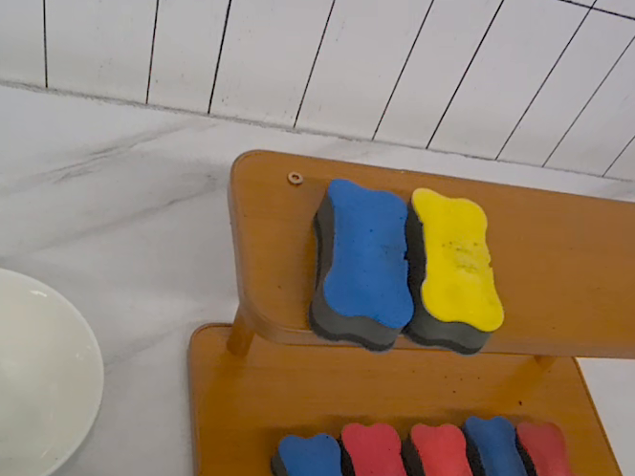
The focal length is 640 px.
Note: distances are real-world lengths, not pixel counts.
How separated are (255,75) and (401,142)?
0.525 ft

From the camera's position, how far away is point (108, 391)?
356 mm

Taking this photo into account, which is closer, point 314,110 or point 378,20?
point 378,20

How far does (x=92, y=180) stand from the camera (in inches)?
17.93

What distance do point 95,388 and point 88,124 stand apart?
0.250 metres

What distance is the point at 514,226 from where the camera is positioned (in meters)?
0.333

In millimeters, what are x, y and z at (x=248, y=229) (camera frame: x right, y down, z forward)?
(-30, -1, 279)

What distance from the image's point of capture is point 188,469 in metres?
0.342

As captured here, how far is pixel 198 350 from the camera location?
387 mm

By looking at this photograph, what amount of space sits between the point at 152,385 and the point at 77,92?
10.42 inches

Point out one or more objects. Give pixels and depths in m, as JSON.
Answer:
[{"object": "shelf", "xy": [620, 291], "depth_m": 0.329}]

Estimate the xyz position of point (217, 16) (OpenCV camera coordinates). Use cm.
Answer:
(-7.5, -14.8, 50.8)

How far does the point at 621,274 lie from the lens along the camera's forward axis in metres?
0.337

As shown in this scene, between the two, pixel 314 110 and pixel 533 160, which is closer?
pixel 314 110

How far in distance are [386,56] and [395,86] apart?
1.16 inches

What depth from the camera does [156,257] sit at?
1.411 ft

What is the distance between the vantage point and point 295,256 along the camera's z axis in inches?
10.91

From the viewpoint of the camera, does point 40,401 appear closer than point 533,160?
Yes
